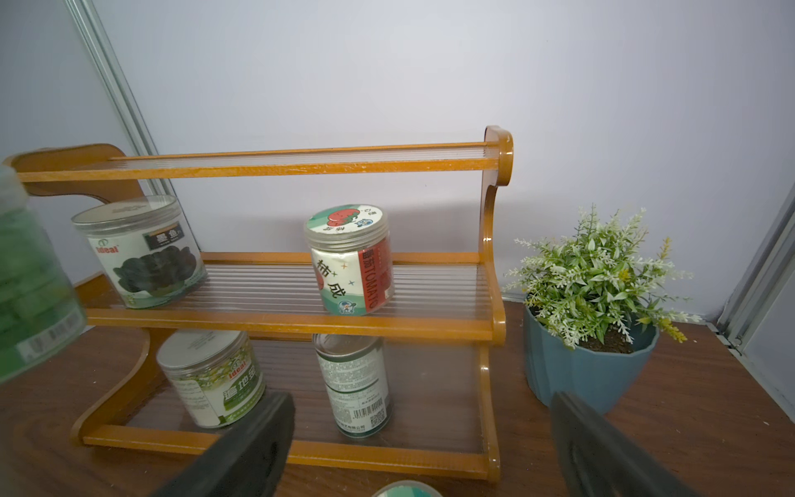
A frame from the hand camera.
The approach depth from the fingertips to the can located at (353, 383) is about 0.13 metres.
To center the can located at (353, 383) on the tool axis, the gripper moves 0.06 metres to the left and 0.15 metres down.
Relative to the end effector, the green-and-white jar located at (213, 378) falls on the left.
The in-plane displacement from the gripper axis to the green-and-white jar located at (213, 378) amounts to 0.22 metres to the left and 0.17 metres down.
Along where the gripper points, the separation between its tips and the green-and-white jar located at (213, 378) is 0.15 metres.
